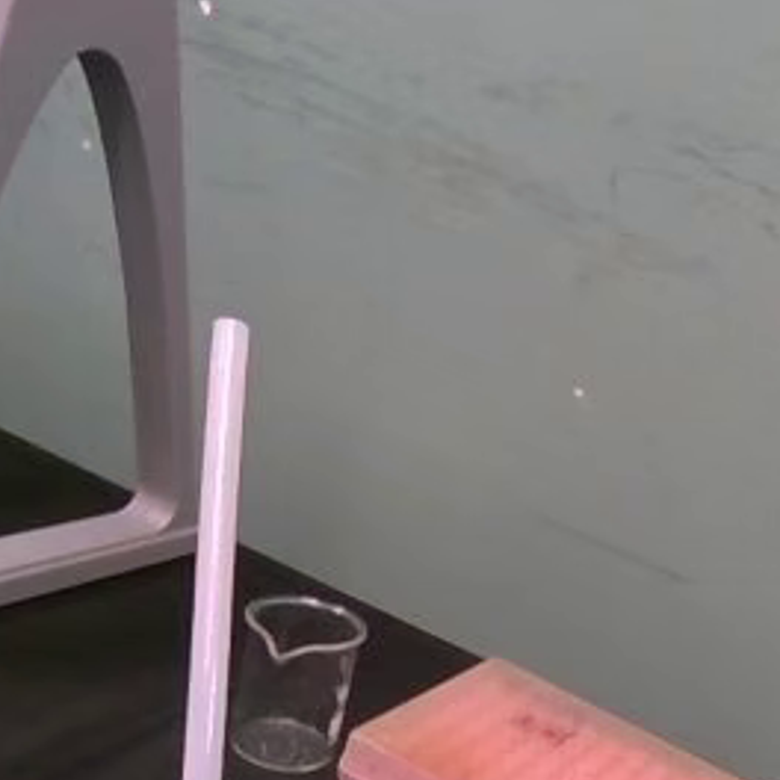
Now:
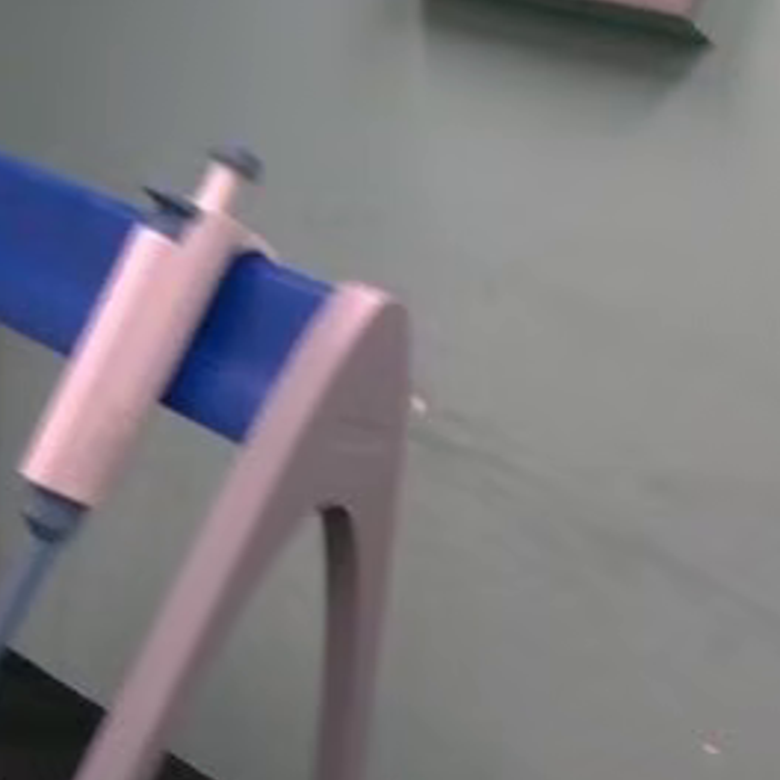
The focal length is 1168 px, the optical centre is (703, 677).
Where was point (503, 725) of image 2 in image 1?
[352, 384]
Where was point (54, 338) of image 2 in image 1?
out of view
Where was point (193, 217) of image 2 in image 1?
out of view
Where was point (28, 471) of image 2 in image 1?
out of view
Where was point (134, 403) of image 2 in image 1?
out of view
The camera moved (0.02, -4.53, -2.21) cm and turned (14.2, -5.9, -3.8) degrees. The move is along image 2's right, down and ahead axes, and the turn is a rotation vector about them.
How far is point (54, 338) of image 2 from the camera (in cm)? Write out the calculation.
In image 1: out of view, so can't triangulate
Estimated depth ≈ 48.0 cm
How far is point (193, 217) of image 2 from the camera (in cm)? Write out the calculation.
In image 1: out of view, so can't triangulate
Estimated depth ≈ 42.1 cm
